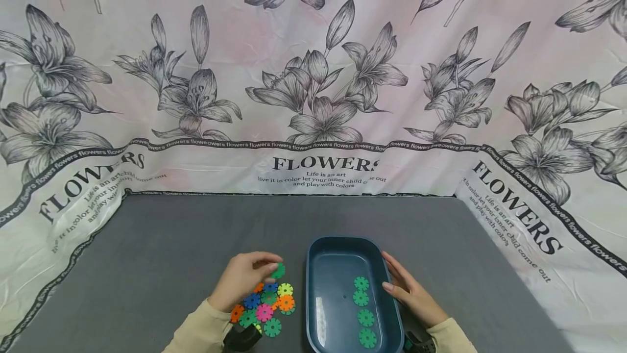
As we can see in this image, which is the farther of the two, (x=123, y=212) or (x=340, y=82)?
(x=123, y=212)

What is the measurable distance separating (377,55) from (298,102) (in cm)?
18.9

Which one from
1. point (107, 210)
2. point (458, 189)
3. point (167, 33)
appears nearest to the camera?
point (167, 33)

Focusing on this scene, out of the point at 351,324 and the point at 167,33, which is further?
the point at 351,324

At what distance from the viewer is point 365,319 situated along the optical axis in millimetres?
465

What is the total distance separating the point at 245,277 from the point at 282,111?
0.380 metres

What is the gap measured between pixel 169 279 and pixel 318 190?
43.4 cm

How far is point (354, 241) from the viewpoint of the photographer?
0.548 meters

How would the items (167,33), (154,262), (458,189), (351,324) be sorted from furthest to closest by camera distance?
(458,189) → (154,262) → (351,324) → (167,33)

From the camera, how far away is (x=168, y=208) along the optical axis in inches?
25.49

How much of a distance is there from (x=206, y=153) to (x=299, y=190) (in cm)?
27.5

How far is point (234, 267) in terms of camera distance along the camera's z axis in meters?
0.393

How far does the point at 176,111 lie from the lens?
49.6 cm

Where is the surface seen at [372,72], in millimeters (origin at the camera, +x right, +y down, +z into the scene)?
(133, -244, 499)

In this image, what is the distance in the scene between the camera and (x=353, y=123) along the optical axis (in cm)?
57.6

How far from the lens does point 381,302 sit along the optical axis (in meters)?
0.491

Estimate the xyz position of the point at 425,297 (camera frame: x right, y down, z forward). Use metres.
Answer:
(0.217, 0.247, 0.442)

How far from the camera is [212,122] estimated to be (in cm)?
54.7

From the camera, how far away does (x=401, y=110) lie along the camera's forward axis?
0.552 meters

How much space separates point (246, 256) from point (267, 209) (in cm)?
25.1

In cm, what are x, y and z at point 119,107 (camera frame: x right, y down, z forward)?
(-38.3, -15.6, 48.1)

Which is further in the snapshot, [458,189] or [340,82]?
[458,189]

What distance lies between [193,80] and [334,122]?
311 millimetres
